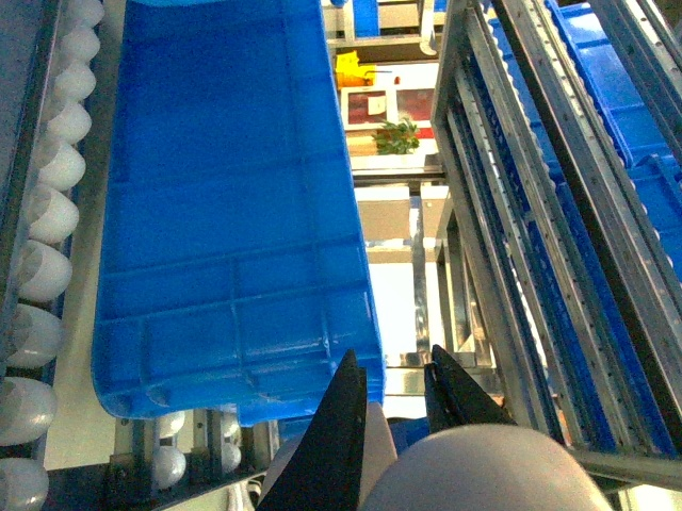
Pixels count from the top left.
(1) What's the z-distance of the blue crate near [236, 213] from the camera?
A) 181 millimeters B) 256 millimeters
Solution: B
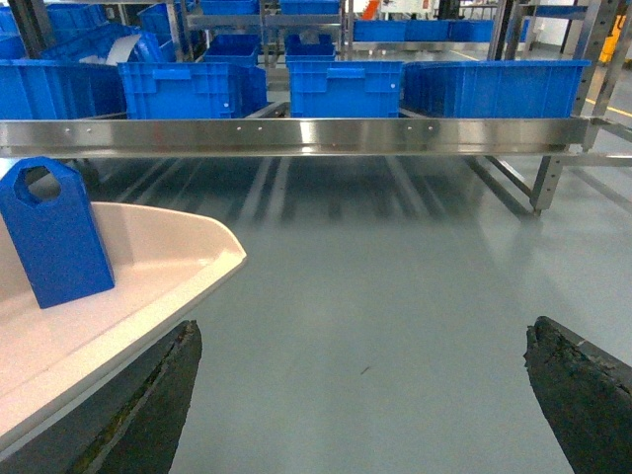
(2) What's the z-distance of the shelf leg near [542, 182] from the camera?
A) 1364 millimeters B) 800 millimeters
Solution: A
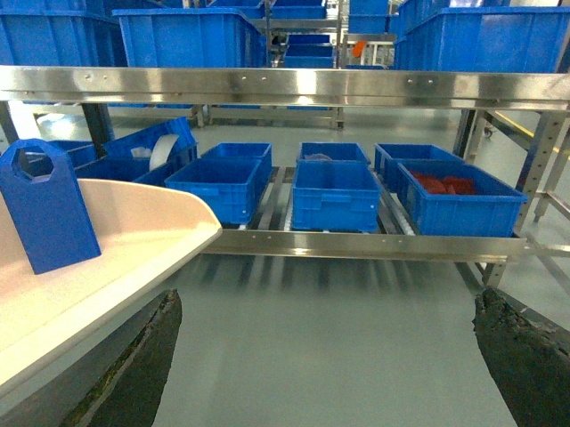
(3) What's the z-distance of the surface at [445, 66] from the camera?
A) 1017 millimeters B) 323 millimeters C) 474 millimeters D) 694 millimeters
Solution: A
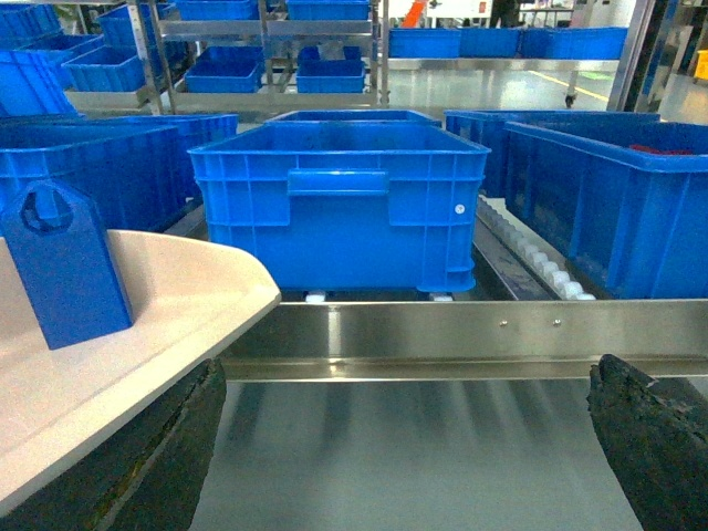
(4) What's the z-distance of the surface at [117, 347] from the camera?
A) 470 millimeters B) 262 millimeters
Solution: B
